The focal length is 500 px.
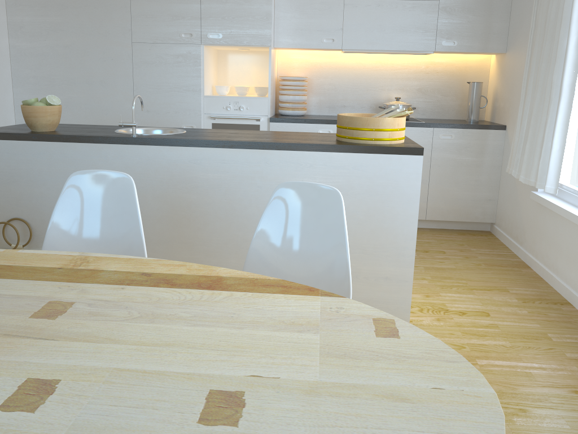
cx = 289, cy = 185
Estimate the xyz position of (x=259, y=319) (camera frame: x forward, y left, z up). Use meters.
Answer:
(1.13, 0.07, -0.30)

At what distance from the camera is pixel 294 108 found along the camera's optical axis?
4.63 meters

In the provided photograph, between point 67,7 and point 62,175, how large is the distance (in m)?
2.27

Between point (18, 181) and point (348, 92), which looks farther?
point (348, 92)

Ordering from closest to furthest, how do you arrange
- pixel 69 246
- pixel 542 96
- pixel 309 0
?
pixel 69 246
pixel 542 96
pixel 309 0

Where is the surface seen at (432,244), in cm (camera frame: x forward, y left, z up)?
(405, -116, -48)

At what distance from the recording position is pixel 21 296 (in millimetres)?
1208

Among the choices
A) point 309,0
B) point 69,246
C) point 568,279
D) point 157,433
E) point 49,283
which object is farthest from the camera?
point 309,0

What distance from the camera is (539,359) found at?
2367 millimetres

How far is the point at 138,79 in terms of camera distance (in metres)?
4.34

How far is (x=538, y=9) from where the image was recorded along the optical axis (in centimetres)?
351

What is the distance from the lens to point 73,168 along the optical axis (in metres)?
2.66

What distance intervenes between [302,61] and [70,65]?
2085mm

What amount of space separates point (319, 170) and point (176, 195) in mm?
765

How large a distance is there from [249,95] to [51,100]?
2.34 m

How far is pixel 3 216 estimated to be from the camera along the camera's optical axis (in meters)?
2.74

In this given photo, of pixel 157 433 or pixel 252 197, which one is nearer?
pixel 157 433

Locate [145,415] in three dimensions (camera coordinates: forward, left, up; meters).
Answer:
(0.79, 0.23, -0.37)

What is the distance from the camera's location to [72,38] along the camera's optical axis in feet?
14.1

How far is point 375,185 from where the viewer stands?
8.41 feet

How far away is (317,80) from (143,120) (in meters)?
1.67

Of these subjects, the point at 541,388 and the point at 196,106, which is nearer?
the point at 541,388

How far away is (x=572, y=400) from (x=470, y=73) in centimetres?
332
